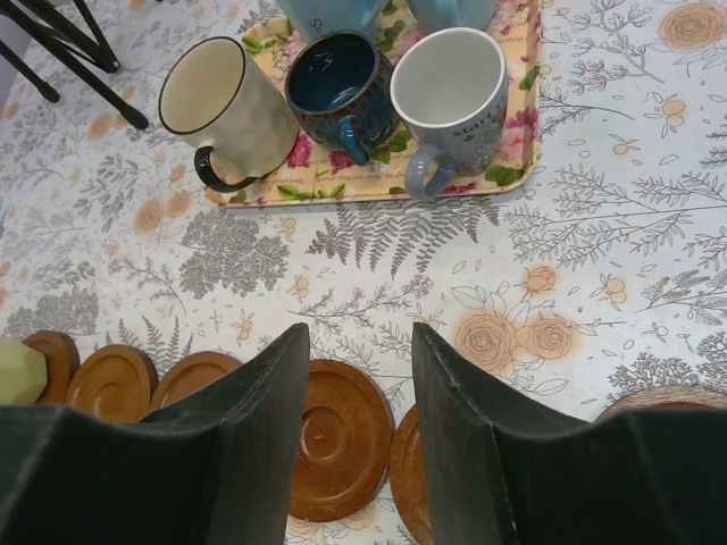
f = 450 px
How far away does pixel 19,285 sit from the point where this was shot (cm)? Tell me briefly.
Answer:
Close to 52.1 cm.
How far away does pixel 332,257 sit from the point where this was shot (cm)? Tell me briefly.
Answer:
Close to 36.6 cm.
How far away does pixel 588,132 sit from the point where this was shot (cm)? Tell me briefly.
Answer:
Close to 31.4 cm.
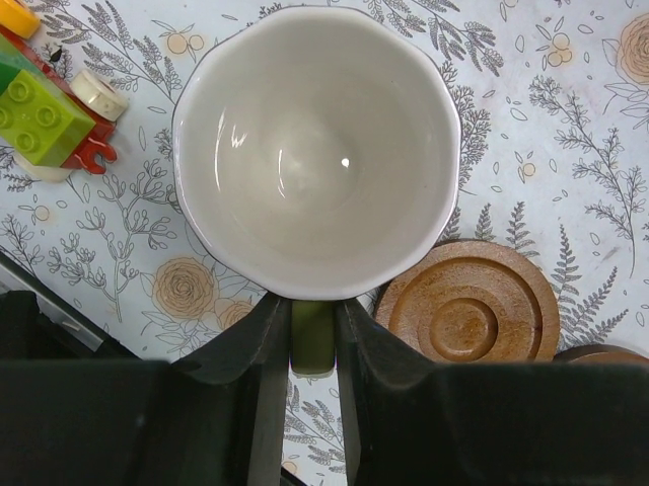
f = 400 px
How far away does pixel 408,409 sit from the point where this was shot (cm)? Tell me briefly.
Answer:
Close to 4.2 cm.
How far away does pixel 151,130 sit from the point where this was shot (cm)? Tell me briefly.
Answer:
Close to 23.1 cm.
How far away does pixel 549,216 sit from the point where this was shot (cm)? Tell me briefly.
Answer:
Close to 23.4 cm.
